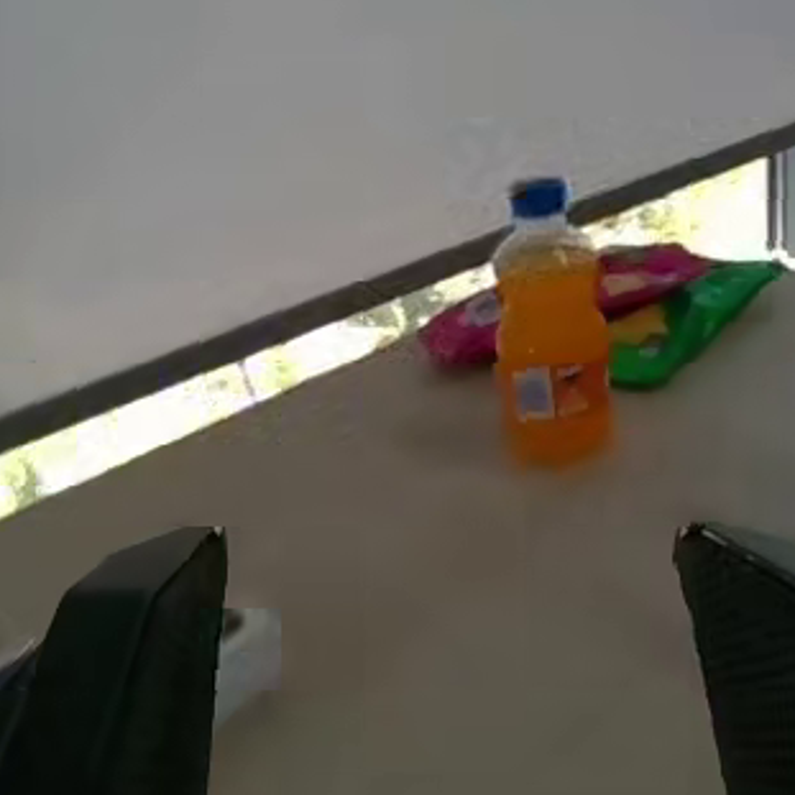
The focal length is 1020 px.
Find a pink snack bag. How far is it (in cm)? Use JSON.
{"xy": [637, 274], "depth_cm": 75.9}
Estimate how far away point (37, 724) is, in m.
0.07
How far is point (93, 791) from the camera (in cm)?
6.2
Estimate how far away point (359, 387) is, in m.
0.76
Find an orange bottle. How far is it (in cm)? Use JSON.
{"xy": [553, 331], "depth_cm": 55.9}
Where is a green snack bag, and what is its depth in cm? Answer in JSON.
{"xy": [660, 338], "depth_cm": 69.2}
